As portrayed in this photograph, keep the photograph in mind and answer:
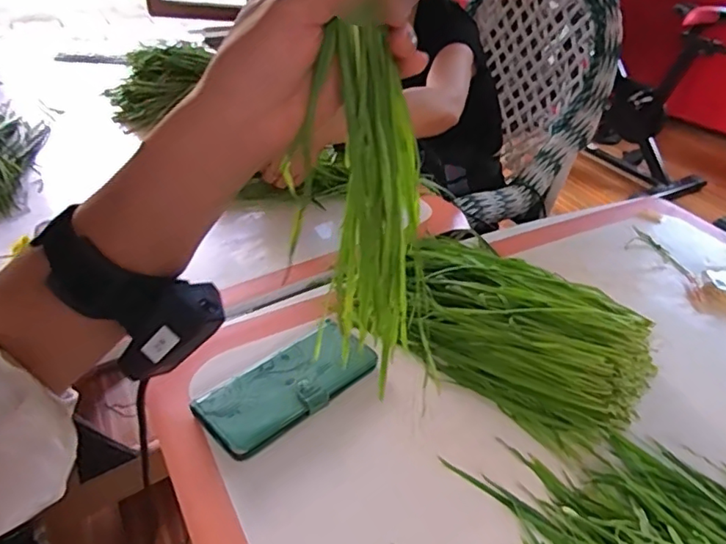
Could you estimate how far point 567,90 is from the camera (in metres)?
1.200

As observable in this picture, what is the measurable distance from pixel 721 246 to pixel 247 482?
28.20 inches

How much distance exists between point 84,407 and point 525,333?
4.126 feet

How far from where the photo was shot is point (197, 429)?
50.3cm

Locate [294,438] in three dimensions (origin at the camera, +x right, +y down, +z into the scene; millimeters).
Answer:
(-59, 145, 496)

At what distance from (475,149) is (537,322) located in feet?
2.429

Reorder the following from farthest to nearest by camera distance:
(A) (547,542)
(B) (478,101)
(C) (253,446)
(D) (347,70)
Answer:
1. (B) (478,101)
2. (C) (253,446)
3. (A) (547,542)
4. (D) (347,70)

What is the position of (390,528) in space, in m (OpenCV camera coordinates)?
(0.022, 0.197, 0.430)

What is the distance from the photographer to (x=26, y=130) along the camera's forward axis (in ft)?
3.075

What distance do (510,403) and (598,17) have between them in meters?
0.939

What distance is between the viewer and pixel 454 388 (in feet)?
1.769

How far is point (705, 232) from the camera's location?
2.638ft

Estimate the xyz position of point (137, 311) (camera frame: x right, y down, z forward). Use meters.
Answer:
(-0.129, 0.023, 0.335)

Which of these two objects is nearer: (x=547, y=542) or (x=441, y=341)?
(x=547, y=542)

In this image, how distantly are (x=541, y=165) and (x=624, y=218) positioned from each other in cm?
36.3

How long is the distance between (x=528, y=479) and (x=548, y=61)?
1.060 metres

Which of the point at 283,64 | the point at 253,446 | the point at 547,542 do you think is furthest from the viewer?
the point at 253,446

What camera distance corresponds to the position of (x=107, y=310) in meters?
0.331

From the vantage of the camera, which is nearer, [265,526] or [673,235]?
[265,526]

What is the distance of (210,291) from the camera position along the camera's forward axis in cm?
33.8

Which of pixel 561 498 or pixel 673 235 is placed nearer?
pixel 561 498

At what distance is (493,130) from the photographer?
1.162 meters

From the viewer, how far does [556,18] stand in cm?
119.3
